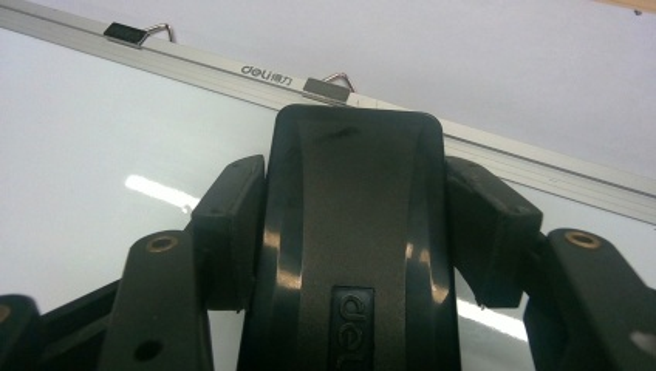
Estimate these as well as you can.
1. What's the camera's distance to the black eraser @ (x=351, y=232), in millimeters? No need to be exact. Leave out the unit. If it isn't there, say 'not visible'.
81
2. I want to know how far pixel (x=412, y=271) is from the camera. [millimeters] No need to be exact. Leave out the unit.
78
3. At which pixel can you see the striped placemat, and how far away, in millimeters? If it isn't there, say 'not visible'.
not visible
